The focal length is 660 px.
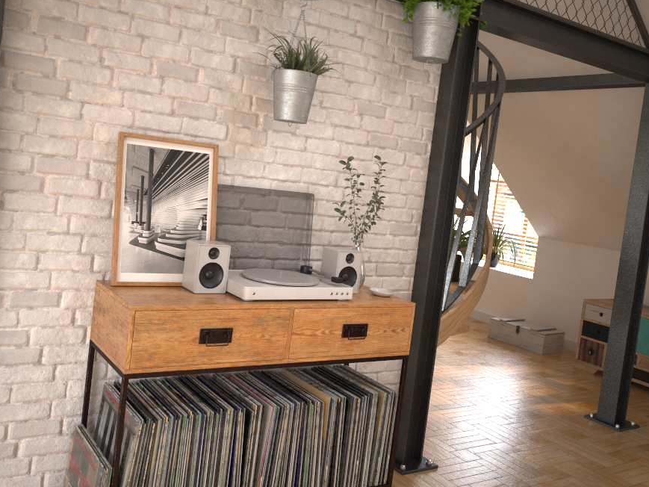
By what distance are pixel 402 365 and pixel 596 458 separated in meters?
1.82

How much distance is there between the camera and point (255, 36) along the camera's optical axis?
2.78 m

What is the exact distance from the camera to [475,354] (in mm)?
6161

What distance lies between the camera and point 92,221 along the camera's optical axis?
252 cm

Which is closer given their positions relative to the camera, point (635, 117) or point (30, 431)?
point (30, 431)

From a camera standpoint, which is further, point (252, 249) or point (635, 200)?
point (635, 200)

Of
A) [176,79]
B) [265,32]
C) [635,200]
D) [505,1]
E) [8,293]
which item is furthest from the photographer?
[635,200]

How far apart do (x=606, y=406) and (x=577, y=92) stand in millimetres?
2337

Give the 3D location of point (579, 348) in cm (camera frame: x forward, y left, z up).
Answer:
(611, -231, -95)

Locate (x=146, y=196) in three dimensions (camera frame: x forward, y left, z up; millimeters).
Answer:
(2546, 692, 184)

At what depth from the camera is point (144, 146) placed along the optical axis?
8.35 feet

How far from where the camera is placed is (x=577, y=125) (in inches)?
213

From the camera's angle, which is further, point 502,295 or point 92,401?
point 502,295

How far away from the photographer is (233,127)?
9.14 ft

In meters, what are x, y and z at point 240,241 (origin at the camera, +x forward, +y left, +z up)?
(2.86, 0.36, 0.01)

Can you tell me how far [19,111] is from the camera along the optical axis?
2.31 metres

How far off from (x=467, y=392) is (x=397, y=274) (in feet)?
6.33

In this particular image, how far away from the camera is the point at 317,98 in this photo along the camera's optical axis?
3000 mm

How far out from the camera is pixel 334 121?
3.07m

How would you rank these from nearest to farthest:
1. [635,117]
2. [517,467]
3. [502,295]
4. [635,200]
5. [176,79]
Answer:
[176,79] → [517,467] → [635,200] → [635,117] → [502,295]

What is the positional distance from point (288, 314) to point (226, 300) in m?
0.25

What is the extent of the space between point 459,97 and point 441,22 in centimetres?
53

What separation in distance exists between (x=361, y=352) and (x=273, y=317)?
0.47 meters
